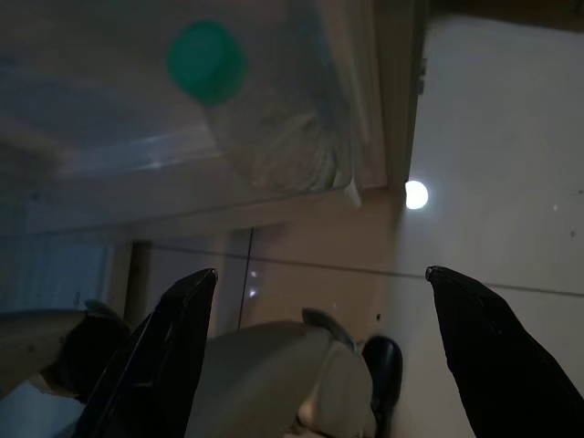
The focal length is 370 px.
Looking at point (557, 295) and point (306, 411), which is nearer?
point (306, 411)

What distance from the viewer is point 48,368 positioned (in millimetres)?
355

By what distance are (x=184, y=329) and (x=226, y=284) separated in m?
0.670

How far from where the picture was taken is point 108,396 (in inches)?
2.62

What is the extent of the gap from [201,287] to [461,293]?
0.068 m

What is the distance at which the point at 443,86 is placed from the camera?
2.264 ft

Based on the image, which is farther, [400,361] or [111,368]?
[400,361]

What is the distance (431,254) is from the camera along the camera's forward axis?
64.1 centimetres

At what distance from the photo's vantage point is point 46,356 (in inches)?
13.79

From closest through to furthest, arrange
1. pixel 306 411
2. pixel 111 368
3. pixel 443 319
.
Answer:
1. pixel 111 368
2. pixel 443 319
3. pixel 306 411

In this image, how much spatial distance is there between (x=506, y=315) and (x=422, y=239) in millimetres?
596

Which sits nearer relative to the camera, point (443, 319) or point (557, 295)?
point (443, 319)

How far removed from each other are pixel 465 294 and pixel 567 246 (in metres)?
0.634

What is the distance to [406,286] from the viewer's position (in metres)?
0.640

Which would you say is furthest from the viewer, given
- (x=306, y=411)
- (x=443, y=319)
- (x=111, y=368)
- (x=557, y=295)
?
(x=557, y=295)

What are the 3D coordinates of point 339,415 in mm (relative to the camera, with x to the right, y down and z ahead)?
(39, 166, 305)

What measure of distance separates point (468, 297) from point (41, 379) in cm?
41.6

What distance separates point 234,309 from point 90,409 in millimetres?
678

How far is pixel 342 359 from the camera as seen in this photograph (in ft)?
1.011

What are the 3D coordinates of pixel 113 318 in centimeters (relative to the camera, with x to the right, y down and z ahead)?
(-20.1, 11.7, 41.3)

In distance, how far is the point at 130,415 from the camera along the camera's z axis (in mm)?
68

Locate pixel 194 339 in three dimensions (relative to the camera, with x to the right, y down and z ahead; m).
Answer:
(-0.025, 0.031, 0.092)

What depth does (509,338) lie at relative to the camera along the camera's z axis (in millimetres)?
77
